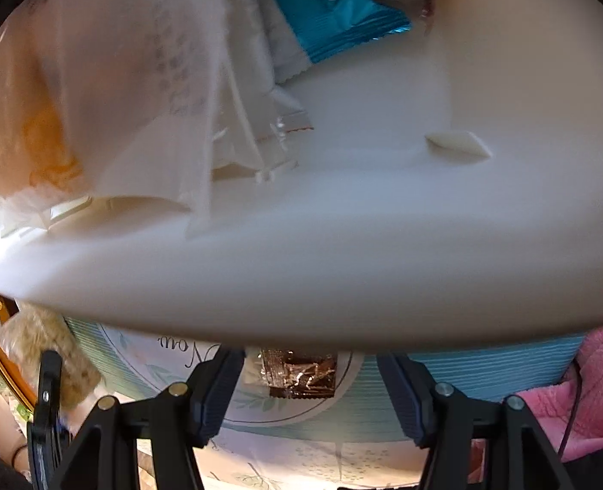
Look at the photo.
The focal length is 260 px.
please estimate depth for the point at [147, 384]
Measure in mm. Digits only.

178

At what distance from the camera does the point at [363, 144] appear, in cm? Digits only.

8.9

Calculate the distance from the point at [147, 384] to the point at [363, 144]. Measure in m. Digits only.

0.239

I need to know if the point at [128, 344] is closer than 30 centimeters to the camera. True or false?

True.

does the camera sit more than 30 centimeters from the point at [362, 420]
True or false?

False.

